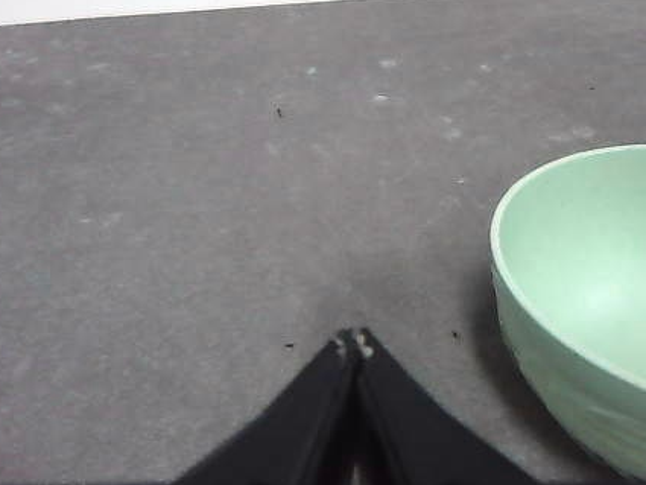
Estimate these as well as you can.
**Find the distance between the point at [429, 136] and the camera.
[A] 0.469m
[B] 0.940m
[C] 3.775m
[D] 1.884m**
A

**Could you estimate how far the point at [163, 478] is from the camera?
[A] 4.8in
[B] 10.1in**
B

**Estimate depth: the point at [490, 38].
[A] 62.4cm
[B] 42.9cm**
A

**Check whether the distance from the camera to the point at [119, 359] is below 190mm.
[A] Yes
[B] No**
B

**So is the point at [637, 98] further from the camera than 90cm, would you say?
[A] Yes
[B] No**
B

